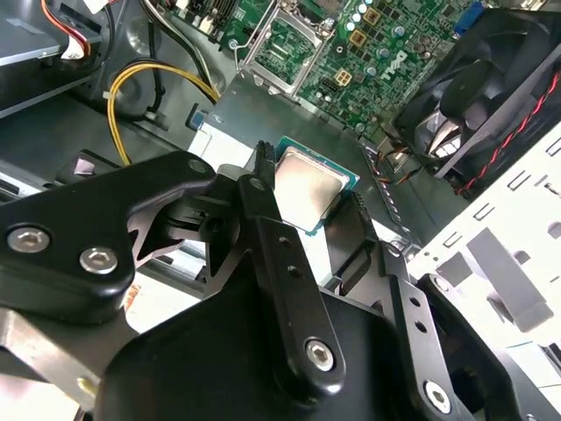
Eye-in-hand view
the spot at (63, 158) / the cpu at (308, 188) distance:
212 mm
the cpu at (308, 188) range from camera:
148 mm
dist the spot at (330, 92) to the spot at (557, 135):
180 mm
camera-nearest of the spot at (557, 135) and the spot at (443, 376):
the spot at (443, 376)
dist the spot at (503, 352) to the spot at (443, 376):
33 mm
